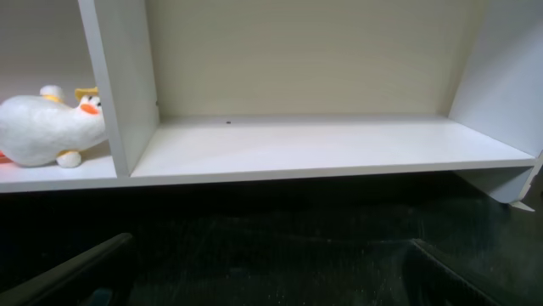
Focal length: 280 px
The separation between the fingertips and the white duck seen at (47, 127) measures 298 millimeters.
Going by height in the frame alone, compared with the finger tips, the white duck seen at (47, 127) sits higher.
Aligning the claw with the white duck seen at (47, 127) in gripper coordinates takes 232 millimeters to the left and 35 millimeters down.
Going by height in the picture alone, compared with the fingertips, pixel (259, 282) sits lower.
